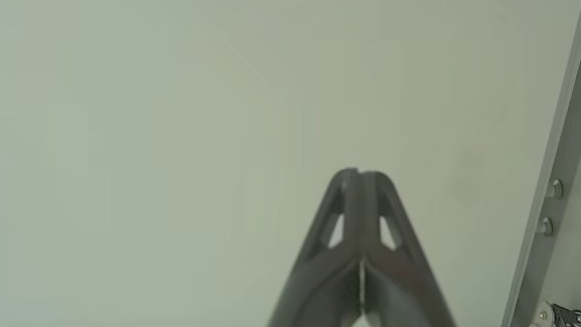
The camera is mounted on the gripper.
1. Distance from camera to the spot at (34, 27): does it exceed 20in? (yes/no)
yes
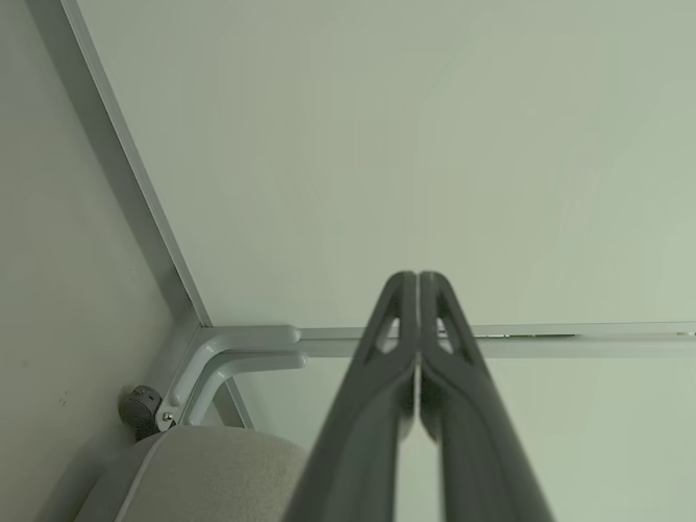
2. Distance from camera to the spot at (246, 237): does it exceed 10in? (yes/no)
yes
